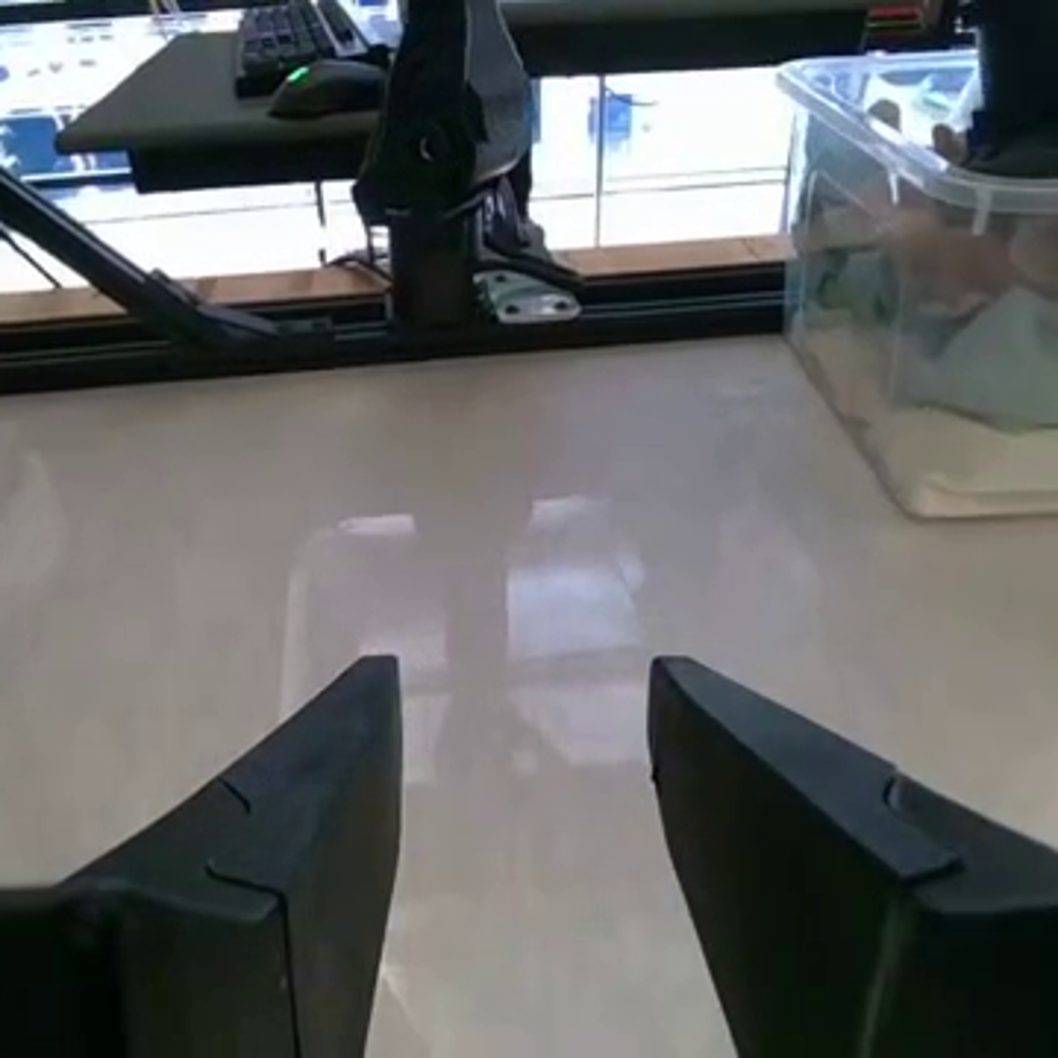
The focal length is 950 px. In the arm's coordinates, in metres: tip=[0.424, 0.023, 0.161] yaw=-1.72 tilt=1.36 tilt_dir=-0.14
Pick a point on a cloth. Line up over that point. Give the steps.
Cloth: at (1047, 365)
Spot straight below the gripper: below the picture
Offset right in the picture ~ 0.223 m
Offset up in the picture ~ 0.267 m
Picture right, in the arm's axes = (cos(yaw), sin(yaw)) = (cos(-1.72), sin(-1.72)) = (-0.149, -0.989)
Picture up, in the arm's axes = (-sin(yaw), cos(yaw)) = (0.989, -0.149)
Move = offset right * picture right + offset up * picture up = 0.223 * (-0.149, -0.989) + 0.267 * (0.989, -0.149) = (0.231, -0.260) m
New position = tip + move = (0.424, 0.023) + (0.231, -0.260) = (0.655, -0.237) m
Distance to move = sqrt(0.231**2 + (-0.260)**2) = 0.348 m
Already lined up (within 0.02 m)? 0.348 >= 0.02, so no
